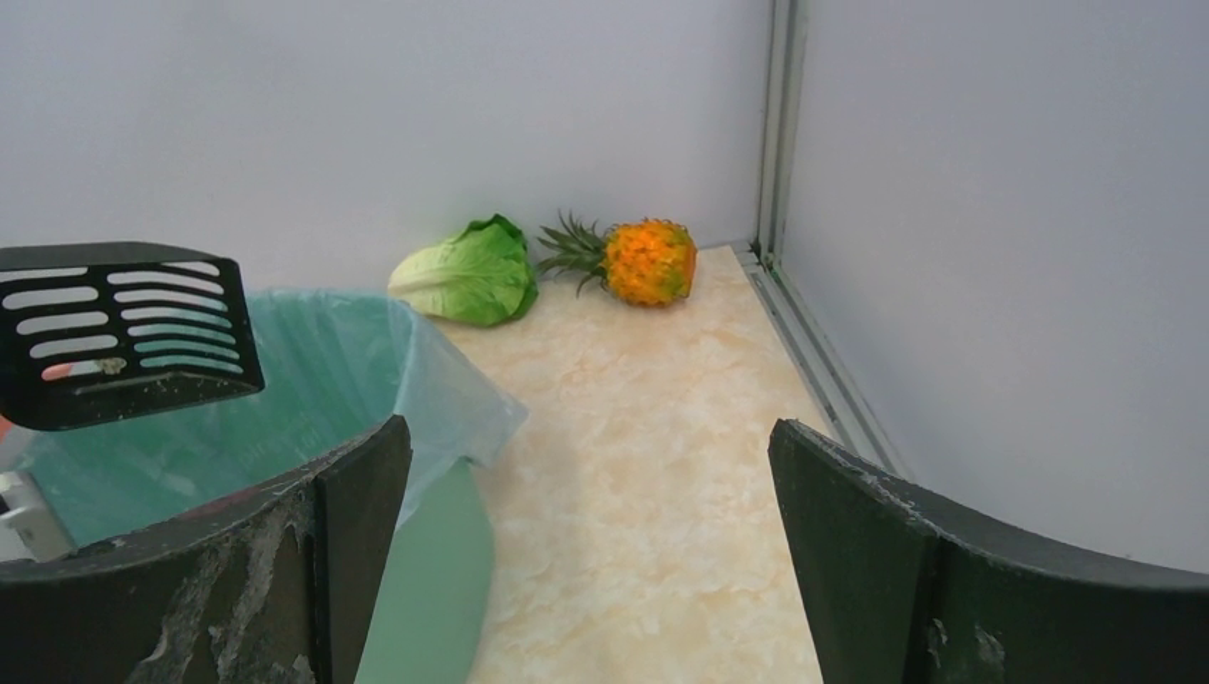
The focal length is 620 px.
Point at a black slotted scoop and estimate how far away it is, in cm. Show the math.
Location: (123, 312)
Edges: (123, 243), (132, 416)
Size in the image = sqrt((132 - 123)**2 + (416 - 243)**2) = 173 px
Physical size ~ 9.0 cm
Depth = focal length * physical size / size in the image = 620 * 9.0 / 173 = 32.3 cm
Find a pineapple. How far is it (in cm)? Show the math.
Location: (640, 257)
Edges: (614, 295), (618, 226)
Size in the image = sqrt((618 - 614)**2 + (295 - 226)**2) = 69 px
Physical size ~ 8.0 cm
Depth = focal length * physical size / size in the image = 620 * 8.0 / 69 = 71.9 cm
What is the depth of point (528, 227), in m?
0.779
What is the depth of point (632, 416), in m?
0.637
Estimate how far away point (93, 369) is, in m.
0.311
